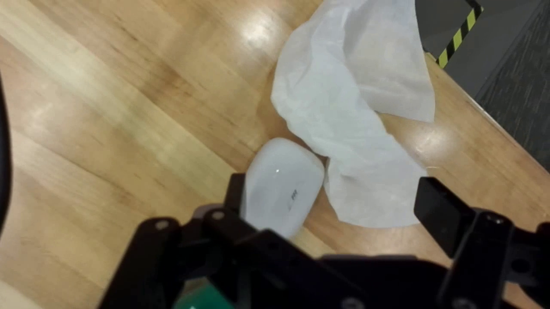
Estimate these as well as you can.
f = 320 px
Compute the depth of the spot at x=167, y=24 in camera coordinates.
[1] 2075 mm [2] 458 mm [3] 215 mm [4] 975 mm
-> 3
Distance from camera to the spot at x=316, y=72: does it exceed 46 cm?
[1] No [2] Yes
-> 1
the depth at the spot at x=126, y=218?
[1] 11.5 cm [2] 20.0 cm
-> 2
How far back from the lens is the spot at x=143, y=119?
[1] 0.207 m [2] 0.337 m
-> 1
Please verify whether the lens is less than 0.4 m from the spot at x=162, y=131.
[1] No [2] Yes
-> 2
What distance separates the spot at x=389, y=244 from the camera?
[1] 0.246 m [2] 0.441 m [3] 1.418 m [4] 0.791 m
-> 1
